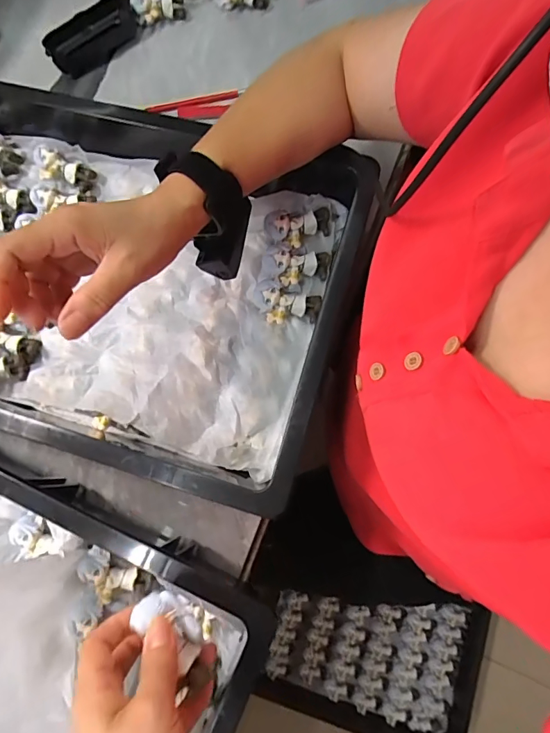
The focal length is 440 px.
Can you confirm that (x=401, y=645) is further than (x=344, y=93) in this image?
Yes

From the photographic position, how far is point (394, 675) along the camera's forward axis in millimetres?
933

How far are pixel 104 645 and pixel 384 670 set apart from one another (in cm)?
90.4

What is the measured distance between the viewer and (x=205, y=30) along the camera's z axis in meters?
0.468

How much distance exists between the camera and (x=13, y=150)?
1.531 feet

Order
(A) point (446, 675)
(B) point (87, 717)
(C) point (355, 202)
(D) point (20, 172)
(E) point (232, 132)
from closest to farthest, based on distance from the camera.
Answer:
(B) point (87, 717)
(E) point (232, 132)
(C) point (355, 202)
(D) point (20, 172)
(A) point (446, 675)

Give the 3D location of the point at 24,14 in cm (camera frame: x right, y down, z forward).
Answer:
(-28.0, -39.4, 48.8)

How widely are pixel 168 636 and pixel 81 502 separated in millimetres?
212

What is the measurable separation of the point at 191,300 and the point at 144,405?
111 mm

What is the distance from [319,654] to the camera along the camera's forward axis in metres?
0.940

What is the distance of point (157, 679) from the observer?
226 millimetres

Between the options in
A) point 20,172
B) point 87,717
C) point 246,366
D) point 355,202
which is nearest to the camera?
point 87,717

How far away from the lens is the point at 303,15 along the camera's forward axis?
1.514ft

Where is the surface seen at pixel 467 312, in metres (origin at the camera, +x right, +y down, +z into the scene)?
(0.106, -0.030, 0.241)

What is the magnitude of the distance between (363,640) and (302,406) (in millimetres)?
844

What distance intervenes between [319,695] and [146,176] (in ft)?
3.409

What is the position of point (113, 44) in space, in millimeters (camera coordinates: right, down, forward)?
(-176, -351, 475)

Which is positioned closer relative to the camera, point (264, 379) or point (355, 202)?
point (355, 202)

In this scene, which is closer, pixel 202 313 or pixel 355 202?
pixel 355 202

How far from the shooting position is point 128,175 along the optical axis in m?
0.443

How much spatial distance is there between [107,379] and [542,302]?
13.87 inches

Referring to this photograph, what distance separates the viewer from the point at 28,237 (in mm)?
254

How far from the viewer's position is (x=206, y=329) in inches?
16.62
